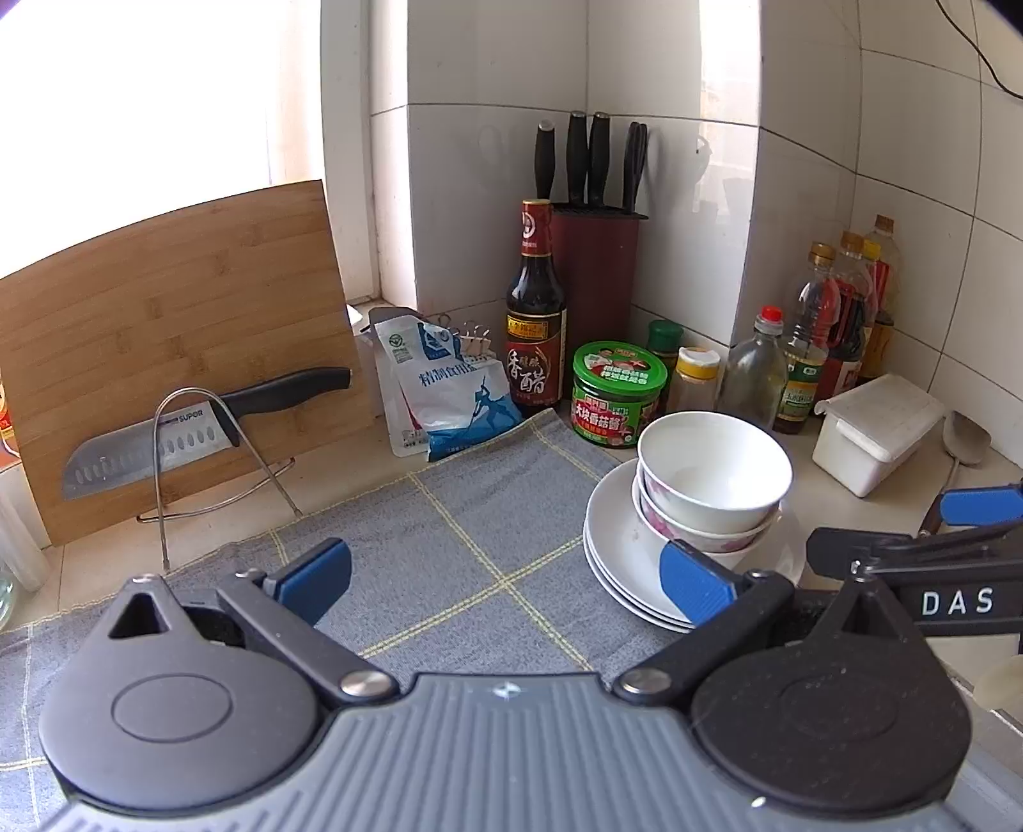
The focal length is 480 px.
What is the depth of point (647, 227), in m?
0.523
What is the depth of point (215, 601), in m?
0.083
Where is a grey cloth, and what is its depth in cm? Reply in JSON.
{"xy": [470, 576], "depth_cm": 36.0}
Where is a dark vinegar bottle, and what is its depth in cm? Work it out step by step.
Location: (534, 359)
Opposite edges: (507, 307), (564, 307)
Apparent size = 564 - 507 = 57 px
Actual size ≈ 6.0 cm
Distance from the camera = focal length * actual size / apparent size = 480 * 6.0 / 57 = 50.5 cm
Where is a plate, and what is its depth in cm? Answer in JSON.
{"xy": [598, 573], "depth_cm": 33.9}
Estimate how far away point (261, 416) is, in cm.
37.4
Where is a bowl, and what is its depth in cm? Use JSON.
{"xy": [715, 472], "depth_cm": 34.6}
